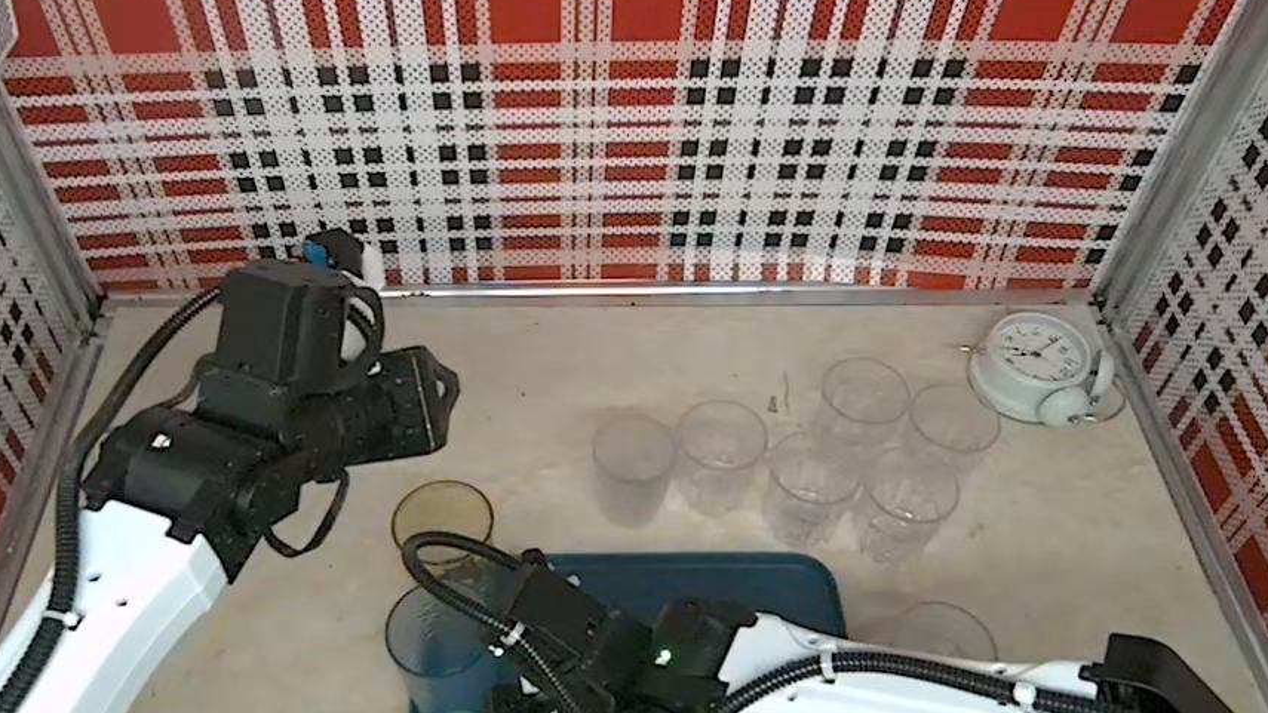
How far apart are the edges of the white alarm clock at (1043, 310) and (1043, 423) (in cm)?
13.0
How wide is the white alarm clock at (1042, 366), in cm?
13.9
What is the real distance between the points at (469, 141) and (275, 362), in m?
0.64
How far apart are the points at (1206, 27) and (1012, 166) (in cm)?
21.0
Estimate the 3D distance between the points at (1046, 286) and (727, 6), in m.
0.54
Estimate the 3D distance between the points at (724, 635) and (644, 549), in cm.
42.5
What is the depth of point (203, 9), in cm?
100.0
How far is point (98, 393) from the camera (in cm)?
115.3
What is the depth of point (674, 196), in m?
1.20
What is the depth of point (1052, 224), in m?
1.21
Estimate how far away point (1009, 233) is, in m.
1.22
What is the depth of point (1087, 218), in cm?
119.9
